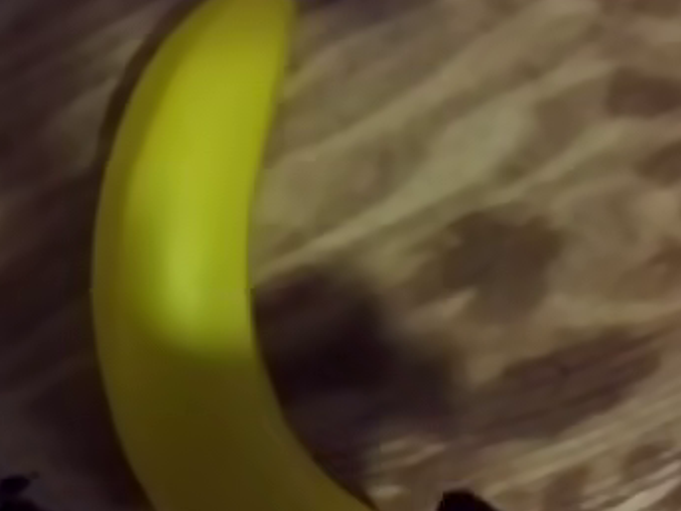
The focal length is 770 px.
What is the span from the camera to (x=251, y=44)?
0.518 feet

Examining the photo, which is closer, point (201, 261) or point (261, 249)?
point (201, 261)

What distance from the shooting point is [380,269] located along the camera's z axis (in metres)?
0.185

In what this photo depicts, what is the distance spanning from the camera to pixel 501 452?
0.200 meters

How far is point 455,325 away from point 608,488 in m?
0.072

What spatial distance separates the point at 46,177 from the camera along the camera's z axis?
16.5cm

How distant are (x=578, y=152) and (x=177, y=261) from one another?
103mm

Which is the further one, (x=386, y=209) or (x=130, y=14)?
(x=386, y=209)

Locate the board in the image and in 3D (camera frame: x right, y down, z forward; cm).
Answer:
(584, 146), at (6.3, -2.8, 18.8)

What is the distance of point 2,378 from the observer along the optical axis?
17.0cm

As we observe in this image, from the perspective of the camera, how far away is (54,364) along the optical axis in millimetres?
172

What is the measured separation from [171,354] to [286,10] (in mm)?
79

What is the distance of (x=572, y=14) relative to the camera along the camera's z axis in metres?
0.181

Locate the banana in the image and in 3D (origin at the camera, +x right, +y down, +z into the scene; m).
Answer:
(185, 285), at (-0.032, 0.006, 0.156)

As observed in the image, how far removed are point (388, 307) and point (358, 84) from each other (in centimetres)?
5.4

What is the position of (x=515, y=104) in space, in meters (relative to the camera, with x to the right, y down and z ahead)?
(0.043, -0.037, 0.183)

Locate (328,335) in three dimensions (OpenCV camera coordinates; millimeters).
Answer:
(-3, 19, 186)

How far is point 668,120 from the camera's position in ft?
0.626
